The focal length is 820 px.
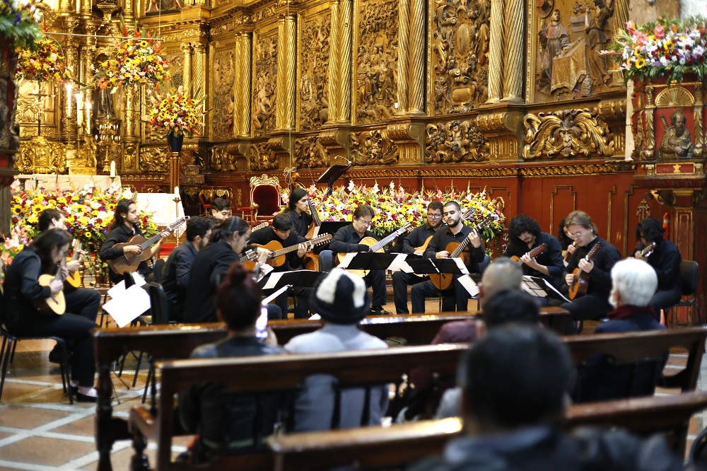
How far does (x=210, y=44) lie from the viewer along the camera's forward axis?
22.1 metres

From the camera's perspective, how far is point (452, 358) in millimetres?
3631

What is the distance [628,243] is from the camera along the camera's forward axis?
1058 cm

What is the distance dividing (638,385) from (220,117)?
61.7ft

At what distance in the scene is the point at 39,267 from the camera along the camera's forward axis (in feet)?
20.0

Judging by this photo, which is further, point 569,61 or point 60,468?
point 569,61

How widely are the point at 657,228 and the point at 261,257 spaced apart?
3.71 metres

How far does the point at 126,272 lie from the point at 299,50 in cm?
1214

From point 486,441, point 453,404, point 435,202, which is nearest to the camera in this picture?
point 486,441

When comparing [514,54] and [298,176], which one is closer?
[514,54]

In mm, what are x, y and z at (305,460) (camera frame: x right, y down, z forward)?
(-129, 609, 2219)

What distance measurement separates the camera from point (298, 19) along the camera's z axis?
18.6 metres

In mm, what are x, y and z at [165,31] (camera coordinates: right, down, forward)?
(-5133, -5557, 22297)

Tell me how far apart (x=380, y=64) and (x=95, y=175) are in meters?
6.93

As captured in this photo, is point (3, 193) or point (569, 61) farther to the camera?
point (569, 61)

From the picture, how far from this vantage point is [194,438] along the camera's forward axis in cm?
370

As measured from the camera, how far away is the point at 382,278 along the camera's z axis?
9.57 metres

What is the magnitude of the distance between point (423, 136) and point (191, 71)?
32.3ft

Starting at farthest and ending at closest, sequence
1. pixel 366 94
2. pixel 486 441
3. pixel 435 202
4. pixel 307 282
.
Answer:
1. pixel 366 94
2. pixel 435 202
3. pixel 307 282
4. pixel 486 441

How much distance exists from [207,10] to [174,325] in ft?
61.3

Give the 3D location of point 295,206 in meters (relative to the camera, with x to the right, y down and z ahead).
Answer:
(-0.74, -0.36, 10.35)

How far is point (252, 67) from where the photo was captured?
20469mm

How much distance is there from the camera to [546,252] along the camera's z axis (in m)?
8.09
